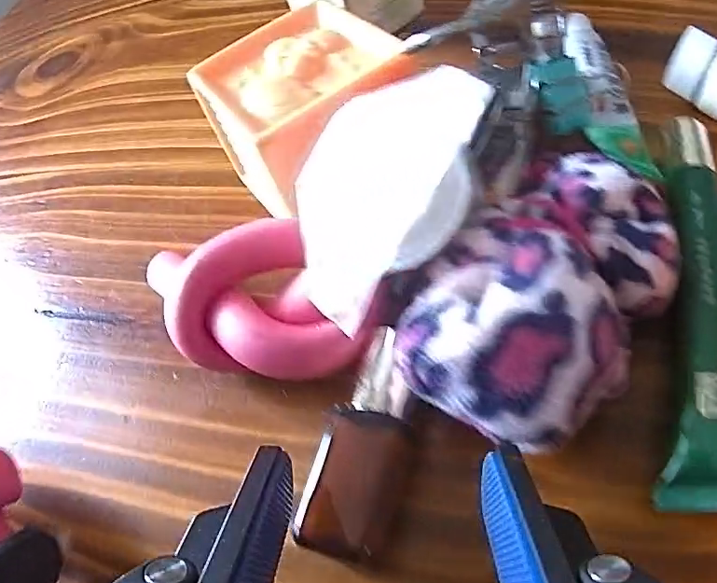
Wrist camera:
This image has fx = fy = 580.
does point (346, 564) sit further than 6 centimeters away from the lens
Yes.

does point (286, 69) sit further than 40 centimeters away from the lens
No.

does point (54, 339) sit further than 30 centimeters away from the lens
No.

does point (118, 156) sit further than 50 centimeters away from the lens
No.

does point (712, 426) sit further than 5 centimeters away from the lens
Yes.

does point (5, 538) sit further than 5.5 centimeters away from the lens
Yes.

